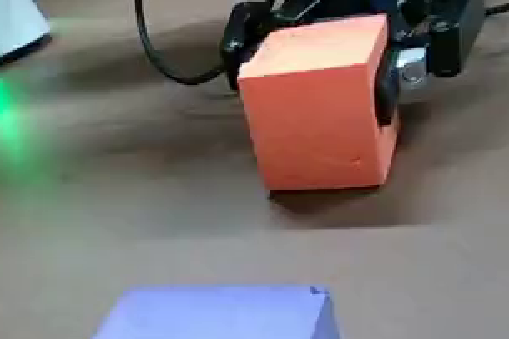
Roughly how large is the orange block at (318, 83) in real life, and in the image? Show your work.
True size ≈ 8.2 cm
Edges: (308, 25), (338, 190)
Apparent size = sqrt((338 - 308)^2 + (190 - 25)^2) = 168 px
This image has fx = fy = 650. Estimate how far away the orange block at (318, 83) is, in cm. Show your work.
Depth = focal length * true size / apparent size = 650 * 8.2 / 168 = 31.7 cm
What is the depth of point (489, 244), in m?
0.249
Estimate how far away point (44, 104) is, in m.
0.603
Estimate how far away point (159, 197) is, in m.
0.367
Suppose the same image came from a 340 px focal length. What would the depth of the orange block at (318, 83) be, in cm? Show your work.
Depth = focal length * true size / apparent size = 340 * 8.2 / 168 = 16.6 cm
